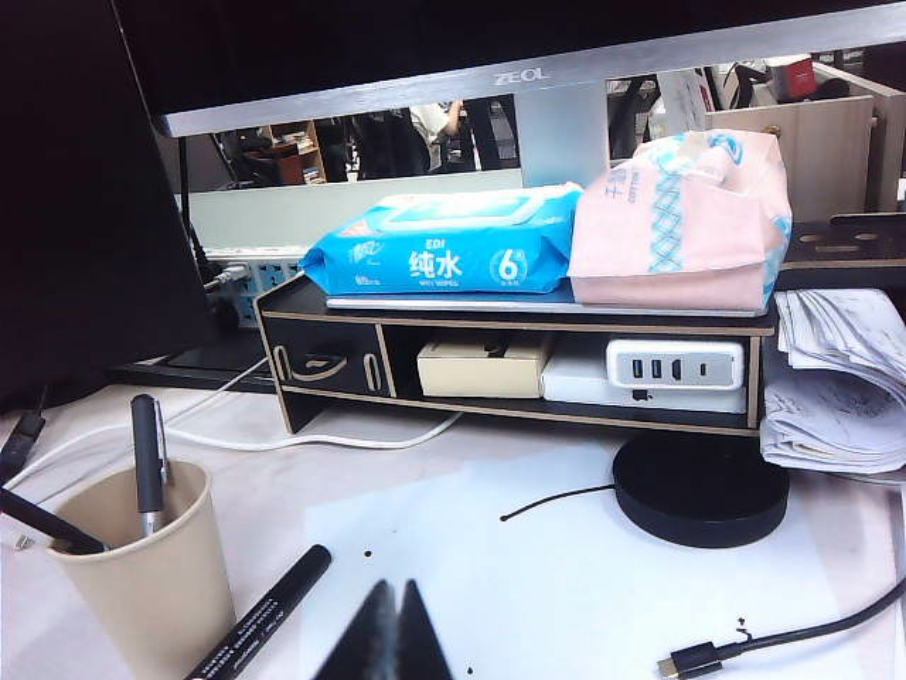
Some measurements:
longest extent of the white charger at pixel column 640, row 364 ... 3.1 inches.
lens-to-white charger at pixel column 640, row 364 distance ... 15.5 inches.
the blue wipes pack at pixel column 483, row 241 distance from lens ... 16.4 inches.
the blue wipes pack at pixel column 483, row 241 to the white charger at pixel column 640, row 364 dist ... 4.9 inches.
